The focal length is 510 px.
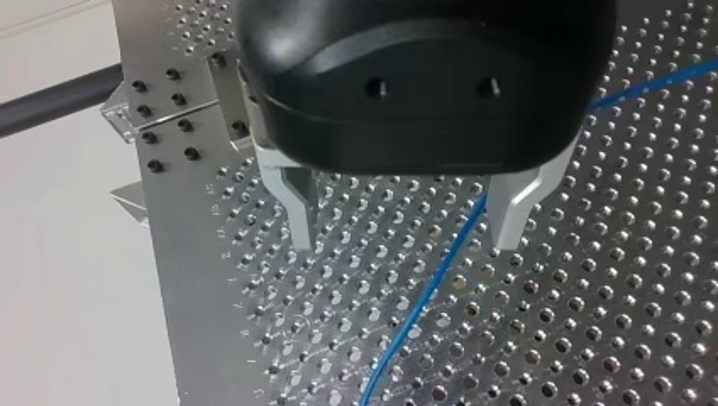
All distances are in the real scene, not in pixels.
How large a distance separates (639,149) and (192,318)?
33.1cm

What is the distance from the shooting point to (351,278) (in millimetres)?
346

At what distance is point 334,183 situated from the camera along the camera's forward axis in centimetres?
38.2

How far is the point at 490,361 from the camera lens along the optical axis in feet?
1.021

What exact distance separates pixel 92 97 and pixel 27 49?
105mm

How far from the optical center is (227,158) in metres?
0.403

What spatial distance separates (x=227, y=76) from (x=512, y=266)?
279mm

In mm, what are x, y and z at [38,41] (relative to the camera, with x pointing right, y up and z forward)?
(-339, 184, 534)

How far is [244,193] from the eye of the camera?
1.268ft

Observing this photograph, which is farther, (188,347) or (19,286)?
(19,286)

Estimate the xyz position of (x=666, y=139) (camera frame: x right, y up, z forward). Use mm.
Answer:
(214, 56, 367)

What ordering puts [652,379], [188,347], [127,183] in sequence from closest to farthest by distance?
[652,379] → [188,347] → [127,183]

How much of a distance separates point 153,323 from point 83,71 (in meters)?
0.276

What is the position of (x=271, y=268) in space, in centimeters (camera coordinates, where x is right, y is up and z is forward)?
(-6.4, -3.4, 35.6)

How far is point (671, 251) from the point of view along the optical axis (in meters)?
0.331

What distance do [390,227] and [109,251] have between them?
241 millimetres

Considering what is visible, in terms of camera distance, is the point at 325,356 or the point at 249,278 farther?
the point at 249,278

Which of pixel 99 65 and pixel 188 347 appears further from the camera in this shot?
pixel 99 65

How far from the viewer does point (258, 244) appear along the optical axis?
1.214ft

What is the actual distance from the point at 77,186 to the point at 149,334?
165mm

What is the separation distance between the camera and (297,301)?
342mm

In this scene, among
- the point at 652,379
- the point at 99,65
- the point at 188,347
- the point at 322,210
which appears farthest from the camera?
the point at 99,65

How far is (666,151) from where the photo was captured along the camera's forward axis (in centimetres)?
36.2
